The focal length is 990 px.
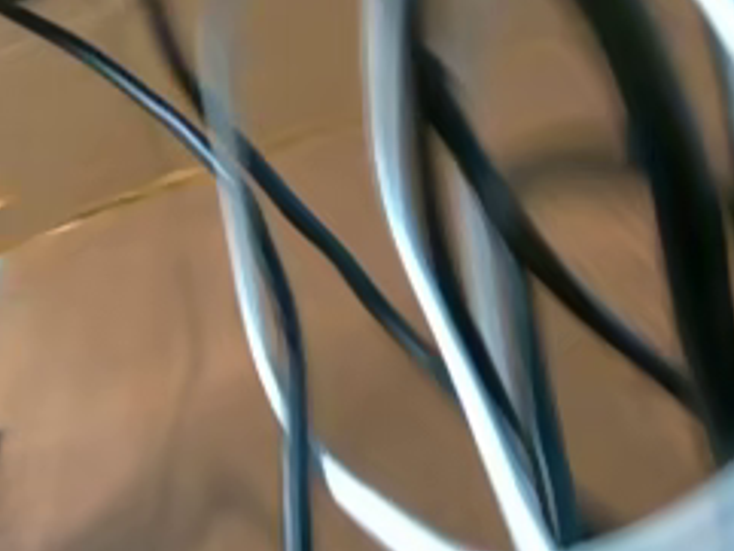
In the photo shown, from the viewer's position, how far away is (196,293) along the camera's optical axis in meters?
0.744

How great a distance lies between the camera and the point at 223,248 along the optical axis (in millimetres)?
800

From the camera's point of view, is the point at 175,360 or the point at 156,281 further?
the point at 156,281

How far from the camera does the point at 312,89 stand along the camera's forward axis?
3.086 feet

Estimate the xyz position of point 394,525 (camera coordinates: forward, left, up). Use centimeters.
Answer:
(46.6, -1.2, -11.8)

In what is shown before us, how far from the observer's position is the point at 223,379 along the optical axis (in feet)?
2.053

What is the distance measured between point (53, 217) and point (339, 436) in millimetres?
545

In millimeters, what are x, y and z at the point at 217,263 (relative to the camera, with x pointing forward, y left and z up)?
(781, 120, 9)

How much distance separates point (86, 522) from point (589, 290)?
1.035 feet

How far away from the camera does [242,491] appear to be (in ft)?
1.709

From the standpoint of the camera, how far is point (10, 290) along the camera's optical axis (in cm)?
87.3

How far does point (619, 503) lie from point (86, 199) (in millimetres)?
678

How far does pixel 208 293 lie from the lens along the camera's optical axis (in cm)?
73.8

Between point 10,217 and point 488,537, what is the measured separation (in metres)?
0.687

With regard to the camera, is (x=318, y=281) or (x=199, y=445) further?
(x=318, y=281)

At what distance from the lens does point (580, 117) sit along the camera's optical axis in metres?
0.796

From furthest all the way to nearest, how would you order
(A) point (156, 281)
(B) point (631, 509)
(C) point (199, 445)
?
(A) point (156, 281), (C) point (199, 445), (B) point (631, 509)

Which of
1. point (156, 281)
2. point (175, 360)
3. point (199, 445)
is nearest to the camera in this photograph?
point (199, 445)

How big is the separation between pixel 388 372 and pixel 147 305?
257 mm

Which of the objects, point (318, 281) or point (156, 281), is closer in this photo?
point (318, 281)

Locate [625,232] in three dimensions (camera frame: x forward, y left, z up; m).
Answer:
(0.632, -0.157, 0.026)

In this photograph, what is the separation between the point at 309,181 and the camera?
857 mm

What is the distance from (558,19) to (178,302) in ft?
1.489
